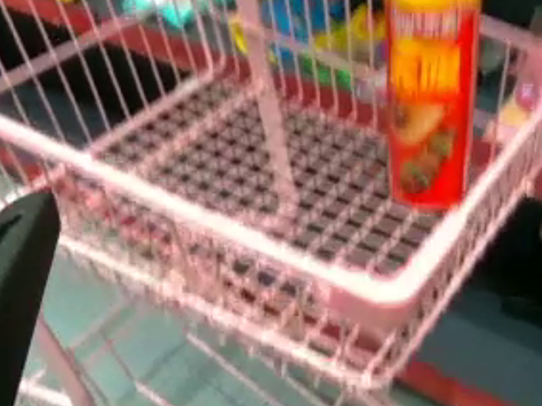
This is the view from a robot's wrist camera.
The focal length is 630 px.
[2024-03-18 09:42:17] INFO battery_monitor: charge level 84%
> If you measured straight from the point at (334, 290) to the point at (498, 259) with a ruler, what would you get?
83 cm
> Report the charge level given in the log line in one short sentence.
The charge level is 84%.
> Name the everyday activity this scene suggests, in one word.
Shopping
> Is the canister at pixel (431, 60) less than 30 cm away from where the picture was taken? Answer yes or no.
no
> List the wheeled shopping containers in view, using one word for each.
Cart
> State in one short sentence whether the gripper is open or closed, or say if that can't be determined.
It can't be determined, as only a dark part at the left edge is in view.
